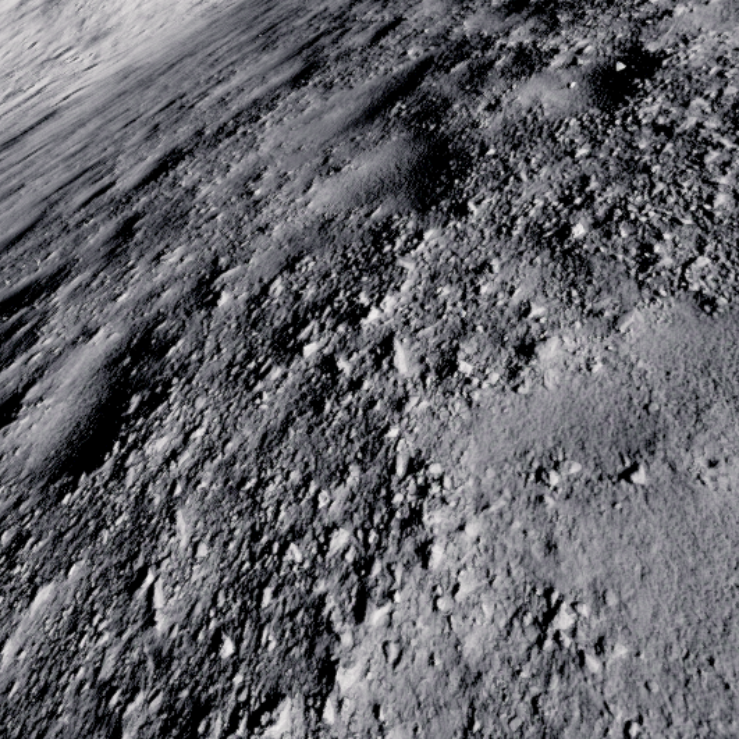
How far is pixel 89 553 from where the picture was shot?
1.67 meters

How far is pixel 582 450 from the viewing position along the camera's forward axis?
45.9 inches

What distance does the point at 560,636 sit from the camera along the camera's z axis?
0.94 m

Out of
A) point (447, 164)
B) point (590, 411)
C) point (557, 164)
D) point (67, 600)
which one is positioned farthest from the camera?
point (447, 164)

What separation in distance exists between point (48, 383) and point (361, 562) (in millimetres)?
2407

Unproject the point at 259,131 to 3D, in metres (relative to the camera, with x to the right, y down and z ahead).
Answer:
(-1.12, -2.45, 4.62)

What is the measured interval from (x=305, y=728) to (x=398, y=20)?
683 centimetres

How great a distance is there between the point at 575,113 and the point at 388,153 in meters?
1.16

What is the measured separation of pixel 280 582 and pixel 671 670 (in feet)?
3.10

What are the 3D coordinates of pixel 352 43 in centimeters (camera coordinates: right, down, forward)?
(-20, -415, 562)

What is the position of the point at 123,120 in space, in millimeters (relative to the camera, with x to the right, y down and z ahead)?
(-4990, -5090, 9301)

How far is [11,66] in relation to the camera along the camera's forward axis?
25802 mm

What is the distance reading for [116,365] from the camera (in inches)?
99.1

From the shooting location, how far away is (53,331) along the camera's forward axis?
10.6ft

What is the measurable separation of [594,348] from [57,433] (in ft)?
8.06

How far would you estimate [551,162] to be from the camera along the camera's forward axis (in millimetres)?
2108

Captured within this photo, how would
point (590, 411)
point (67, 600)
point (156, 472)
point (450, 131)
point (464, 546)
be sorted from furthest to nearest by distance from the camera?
1. point (450, 131)
2. point (156, 472)
3. point (67, 600)
4. point (590, 411)
5. point (464, 546)

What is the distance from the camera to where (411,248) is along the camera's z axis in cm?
211

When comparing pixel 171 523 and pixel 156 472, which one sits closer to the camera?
pixel 171 523

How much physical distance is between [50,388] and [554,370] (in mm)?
2710

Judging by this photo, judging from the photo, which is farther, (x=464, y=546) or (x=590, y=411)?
(x=590, y=411)

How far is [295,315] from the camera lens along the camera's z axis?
213 centimetres

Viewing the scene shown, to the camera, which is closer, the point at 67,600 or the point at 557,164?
the point at 67,600
